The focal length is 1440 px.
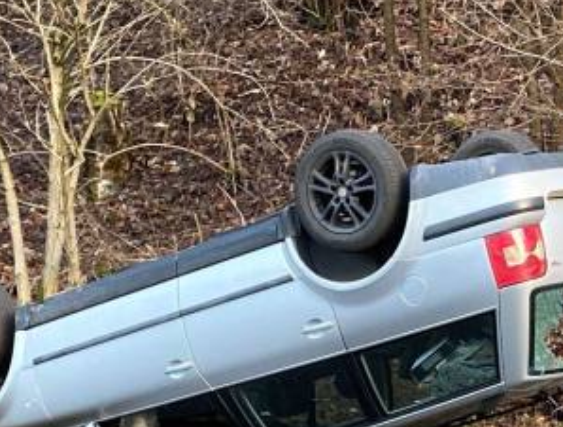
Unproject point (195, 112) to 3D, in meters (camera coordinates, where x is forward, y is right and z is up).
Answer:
(17.37, -1.01, 1.20)

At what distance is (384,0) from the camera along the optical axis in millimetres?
15672

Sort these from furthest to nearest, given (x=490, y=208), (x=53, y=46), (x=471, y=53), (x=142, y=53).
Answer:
(x=142, y=53), (x=471, y=53), (x=53, y=46), (x=490, y=208)

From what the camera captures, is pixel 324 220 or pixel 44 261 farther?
pixel 44 261

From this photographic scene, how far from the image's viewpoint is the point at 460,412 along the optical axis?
8.07 m

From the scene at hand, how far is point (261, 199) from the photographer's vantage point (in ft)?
50.7

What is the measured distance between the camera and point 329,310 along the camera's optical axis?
25.9 ft

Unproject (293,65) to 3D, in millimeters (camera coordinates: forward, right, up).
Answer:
(17185, 153, 1754)

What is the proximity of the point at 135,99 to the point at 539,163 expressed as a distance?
35.3ft

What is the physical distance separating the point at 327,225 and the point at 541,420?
273cm

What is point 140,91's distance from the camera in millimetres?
17985

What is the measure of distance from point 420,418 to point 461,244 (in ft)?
3.71

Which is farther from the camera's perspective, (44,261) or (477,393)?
(44,261)

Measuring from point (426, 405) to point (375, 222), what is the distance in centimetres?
110

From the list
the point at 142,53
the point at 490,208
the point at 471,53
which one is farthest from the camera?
the point at 142,53

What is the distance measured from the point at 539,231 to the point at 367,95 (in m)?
9.01

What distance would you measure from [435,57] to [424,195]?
8.22m

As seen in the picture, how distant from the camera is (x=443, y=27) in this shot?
1631cm

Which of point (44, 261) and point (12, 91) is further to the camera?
point (12, 91)

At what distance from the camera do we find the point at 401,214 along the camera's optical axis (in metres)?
7.76

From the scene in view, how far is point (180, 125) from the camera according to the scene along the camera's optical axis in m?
17.4

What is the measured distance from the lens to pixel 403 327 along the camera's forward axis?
7.76 metres

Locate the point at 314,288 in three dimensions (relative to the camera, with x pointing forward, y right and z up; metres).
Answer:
(7.95, 0.18, -0.41)
